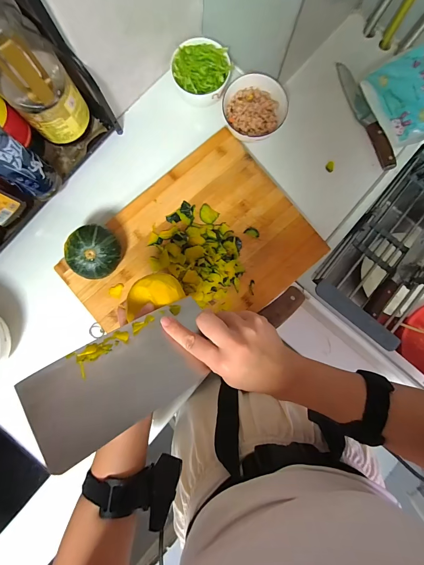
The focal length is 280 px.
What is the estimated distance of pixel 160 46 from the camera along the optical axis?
49.8 centimetres

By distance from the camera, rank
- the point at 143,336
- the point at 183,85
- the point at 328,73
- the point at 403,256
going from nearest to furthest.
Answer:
the point at 143,336
the point at 183,85
the point at 328,73
the point at 403,256

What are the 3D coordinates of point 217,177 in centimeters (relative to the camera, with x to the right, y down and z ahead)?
(1.0, -19.5, 53.0)

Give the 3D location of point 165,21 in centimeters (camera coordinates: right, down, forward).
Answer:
(-7.5, -42.1, 45.8)

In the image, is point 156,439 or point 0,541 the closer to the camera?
point 156,439

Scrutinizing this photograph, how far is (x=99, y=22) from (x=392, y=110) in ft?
1.65

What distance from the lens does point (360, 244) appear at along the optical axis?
62.6cm

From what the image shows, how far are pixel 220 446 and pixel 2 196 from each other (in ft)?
1.63

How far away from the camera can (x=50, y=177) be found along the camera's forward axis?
49.3cm

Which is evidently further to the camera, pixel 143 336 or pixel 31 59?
pixel 31 59

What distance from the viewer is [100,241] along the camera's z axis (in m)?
0.46

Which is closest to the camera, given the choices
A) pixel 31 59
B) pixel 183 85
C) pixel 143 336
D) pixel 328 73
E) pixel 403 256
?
pixel 143 336

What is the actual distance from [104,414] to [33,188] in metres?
0.41

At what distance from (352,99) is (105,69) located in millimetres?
451

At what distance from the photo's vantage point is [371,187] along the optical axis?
1.786 ft

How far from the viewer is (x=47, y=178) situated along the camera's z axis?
48.7 centimetres

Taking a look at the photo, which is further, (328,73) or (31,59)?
(328,73)

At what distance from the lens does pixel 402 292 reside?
0.64m

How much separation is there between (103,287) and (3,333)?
6.93 inches

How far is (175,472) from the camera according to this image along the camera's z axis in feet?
1.11

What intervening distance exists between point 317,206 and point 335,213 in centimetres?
3.8

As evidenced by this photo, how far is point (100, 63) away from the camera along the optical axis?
0.43m

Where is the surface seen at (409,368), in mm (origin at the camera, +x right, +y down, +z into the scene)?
(378, 165, 544)
